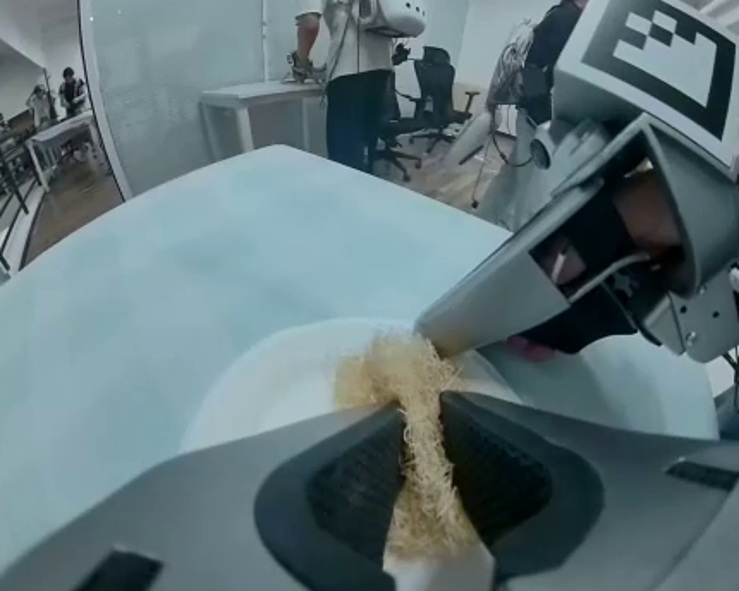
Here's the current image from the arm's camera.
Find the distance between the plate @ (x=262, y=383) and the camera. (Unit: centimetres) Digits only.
12.8
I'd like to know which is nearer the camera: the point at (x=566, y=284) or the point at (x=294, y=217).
point at (x=566, y=284)
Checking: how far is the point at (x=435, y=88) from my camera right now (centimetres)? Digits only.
191.1
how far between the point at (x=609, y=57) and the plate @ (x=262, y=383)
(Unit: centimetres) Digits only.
19.9
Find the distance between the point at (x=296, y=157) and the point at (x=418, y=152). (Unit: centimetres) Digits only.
248.7
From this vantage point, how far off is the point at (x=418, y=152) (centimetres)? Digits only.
238.4
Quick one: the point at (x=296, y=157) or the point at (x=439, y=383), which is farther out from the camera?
point at (x=296, y=157)
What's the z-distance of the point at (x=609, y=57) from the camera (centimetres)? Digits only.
4.1
